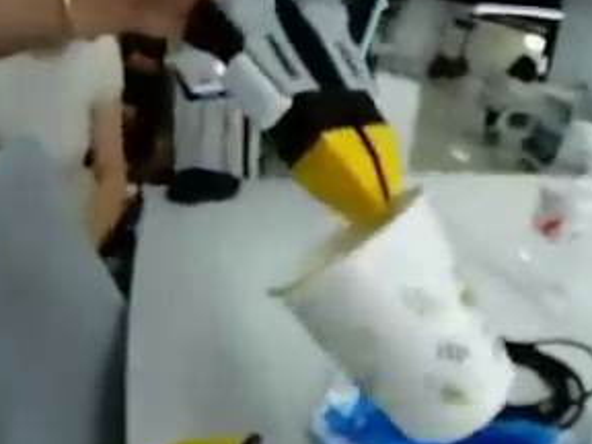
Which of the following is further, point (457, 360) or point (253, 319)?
point (253, 319)

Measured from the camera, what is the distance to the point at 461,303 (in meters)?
0.155

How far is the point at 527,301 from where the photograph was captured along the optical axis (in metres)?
0.370

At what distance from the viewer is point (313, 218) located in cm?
52.6

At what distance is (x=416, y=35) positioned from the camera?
4.935 meters

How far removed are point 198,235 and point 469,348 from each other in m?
0.369

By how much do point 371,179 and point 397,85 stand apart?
1.989 m

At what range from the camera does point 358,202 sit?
176 mm

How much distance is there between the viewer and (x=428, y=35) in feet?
16.002

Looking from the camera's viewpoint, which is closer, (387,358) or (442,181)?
(387,358)

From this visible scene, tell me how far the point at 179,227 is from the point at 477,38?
522.9 centimetres

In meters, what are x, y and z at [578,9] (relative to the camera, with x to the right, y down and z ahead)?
(3.306, -2.815, 4.170)

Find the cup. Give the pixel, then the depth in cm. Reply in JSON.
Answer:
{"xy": [403, 323], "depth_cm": 14.5}

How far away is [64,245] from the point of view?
28.4cm

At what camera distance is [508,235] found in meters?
0.509

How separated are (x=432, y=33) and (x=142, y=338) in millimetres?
5415

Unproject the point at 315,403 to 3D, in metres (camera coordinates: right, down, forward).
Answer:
(0.008, 0.116, 0.265)

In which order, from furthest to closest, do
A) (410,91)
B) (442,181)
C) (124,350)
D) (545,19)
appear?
(545,19), (410,91), (442,181), (124,350)
